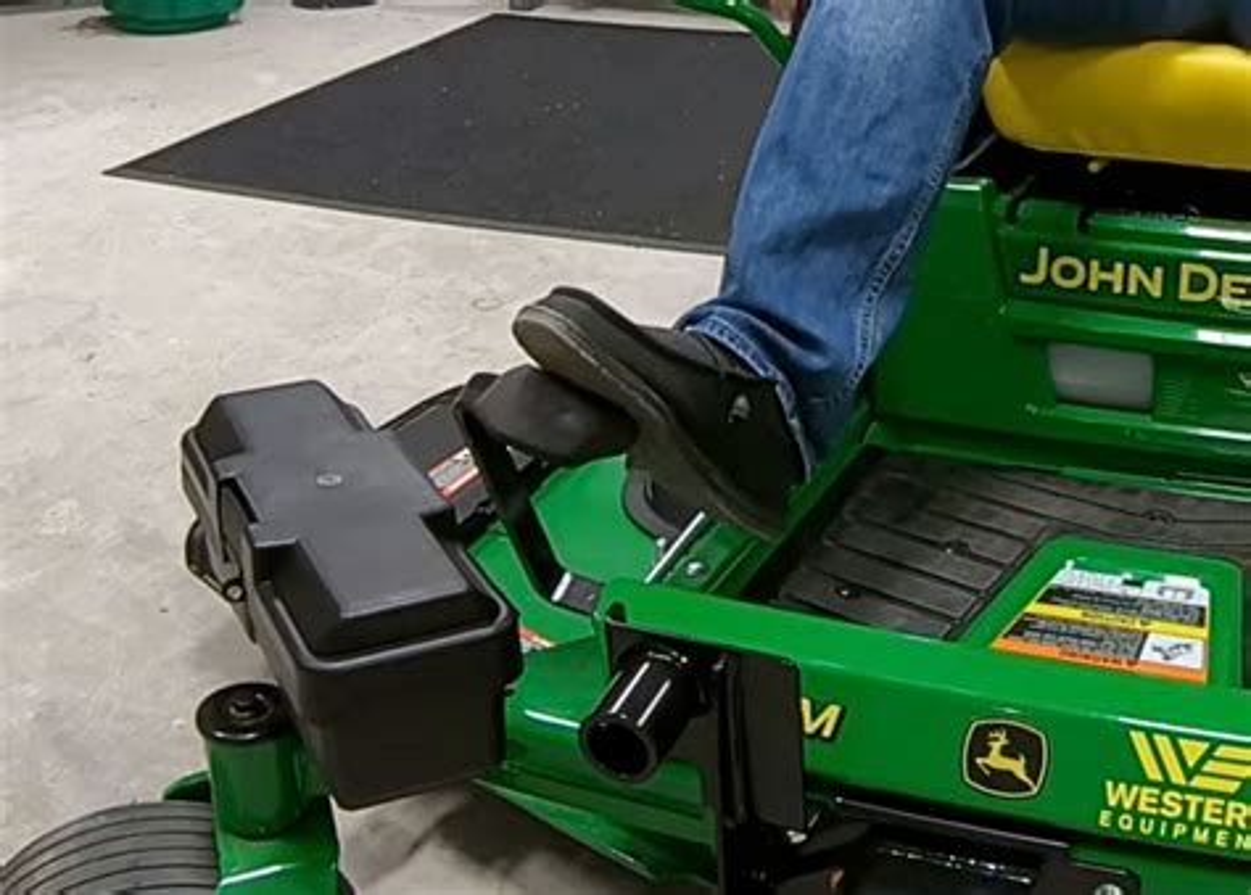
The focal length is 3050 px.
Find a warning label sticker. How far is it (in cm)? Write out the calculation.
Location: (1117, 624)
Endpoints: (1017, 619), (1210, 627)
Size in pixels = sqrt((1210 - 1017)^2 + (627 - 619)^2) = 193 px
Real size ≈ 18.1 cm
Distance from the camera = focal length * real size / size in pixels = 3050 * 18.1 / 193 = 286.0 cm
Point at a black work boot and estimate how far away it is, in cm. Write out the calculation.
Location: (676, 405)
Endpoints: (537, 302), (787, 495)
Size in pixels = sqrt((787 - 537)^2 + (495 - 302)^2) = 316 px
Real size ≈ 28.9 cm
Distance from the camera = focal length * real size / size in pixels = 3050 * 28.9 / 316 = 278.9 cm
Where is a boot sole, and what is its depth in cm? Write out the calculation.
Location: (642, 407)
Endpoints: (529, 307), (771, 537)
Size in pixels = sqrt((771 - 529)^2 + (537 - 307)^2) = 334 px
Real size ≈ 30.1 cm
Distance from the camera = focal length * real size / size in pixels = 3050 * 30.1 / 334 = 274.9 cm
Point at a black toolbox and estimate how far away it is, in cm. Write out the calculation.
Location: (352, 590)
Endpoints: (236, 394), (457, 774)
Size in pixels = sqrt((457 - 236)^2 + (774 - 394)^2) = 440 px
Real size ≈ 35.9 cm
Distance from the camera = focal length * real size / size in pixels = 3050 * 35.9 / 440 = 248.9 cm
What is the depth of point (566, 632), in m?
3.041
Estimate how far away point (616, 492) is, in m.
3.275
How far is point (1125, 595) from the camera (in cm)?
290.6
